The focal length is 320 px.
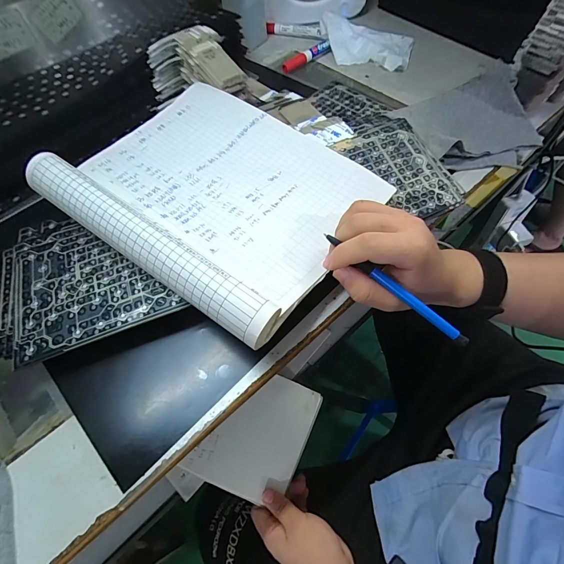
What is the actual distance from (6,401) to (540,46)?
0.672 meters

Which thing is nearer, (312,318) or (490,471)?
(312,318)

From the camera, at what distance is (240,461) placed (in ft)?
1.324

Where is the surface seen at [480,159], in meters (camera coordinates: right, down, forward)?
(0.243, -0.149, 0.395)

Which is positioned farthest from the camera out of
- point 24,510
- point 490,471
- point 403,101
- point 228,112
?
point 403,101

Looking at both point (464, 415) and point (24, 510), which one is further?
point (464, 415)

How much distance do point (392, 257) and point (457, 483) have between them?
0.278m

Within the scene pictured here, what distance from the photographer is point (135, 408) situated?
0.273 meters

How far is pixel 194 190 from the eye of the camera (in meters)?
0.334

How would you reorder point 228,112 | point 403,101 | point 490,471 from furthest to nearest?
point 403,101 > point 228,112 > point 490,471

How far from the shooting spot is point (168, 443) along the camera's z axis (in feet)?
0.845

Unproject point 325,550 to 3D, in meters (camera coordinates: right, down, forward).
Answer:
(0.048, 0.293, 0.353)

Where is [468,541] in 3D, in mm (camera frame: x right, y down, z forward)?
(178, 248, 309)

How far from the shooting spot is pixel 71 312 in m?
0.284

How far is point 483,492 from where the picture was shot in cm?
32.2

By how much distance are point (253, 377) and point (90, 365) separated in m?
0.148

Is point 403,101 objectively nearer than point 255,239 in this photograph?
No

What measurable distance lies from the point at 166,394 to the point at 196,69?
400mm

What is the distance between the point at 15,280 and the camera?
1.011 ft

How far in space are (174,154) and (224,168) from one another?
2.55 inches

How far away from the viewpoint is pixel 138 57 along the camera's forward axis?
1.361 feet

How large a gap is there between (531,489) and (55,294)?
1.427ft

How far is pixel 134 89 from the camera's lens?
0.435 m
